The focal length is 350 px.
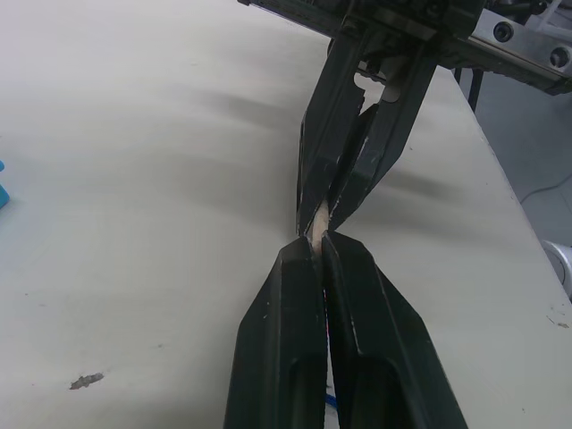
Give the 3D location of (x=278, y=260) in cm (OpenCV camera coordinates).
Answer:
(-0.1, 1.1, 7.9)

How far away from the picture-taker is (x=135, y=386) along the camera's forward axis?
93mm

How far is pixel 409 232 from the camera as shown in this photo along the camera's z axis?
0.140 m

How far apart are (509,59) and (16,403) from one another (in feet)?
0.544

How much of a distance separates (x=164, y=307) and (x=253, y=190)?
0.055 metres

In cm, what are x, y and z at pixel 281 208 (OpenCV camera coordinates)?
(-0.1, 0.0, 13.5)

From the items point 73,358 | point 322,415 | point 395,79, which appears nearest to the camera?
point 322,415

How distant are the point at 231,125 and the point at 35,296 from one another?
10.2cm

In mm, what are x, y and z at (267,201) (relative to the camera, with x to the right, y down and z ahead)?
(-6, -3, 136)

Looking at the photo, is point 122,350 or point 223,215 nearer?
point 122,350

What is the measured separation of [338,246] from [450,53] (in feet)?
0.259

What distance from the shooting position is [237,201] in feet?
0.442

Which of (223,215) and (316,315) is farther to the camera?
(223,215)

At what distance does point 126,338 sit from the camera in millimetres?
100

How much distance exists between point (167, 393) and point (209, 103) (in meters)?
0.128

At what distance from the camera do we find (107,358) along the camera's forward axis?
0.096 meters

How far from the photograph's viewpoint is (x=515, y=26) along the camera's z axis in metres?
0.102

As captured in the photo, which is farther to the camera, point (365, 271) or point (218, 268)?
point (218, 268)

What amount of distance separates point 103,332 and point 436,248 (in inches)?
4.73

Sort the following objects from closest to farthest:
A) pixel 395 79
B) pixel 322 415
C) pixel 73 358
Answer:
pixel 322 415, pixel 73 358, pixel 395 79

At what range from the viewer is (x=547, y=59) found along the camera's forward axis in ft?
0.350

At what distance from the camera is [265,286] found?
7.6 centimetres

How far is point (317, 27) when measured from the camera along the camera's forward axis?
130mm
